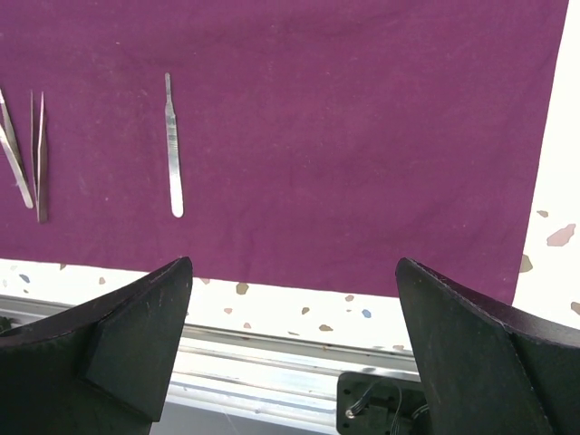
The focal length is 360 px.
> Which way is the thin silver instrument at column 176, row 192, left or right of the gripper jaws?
left
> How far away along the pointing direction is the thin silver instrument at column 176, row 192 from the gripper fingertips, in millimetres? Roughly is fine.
148
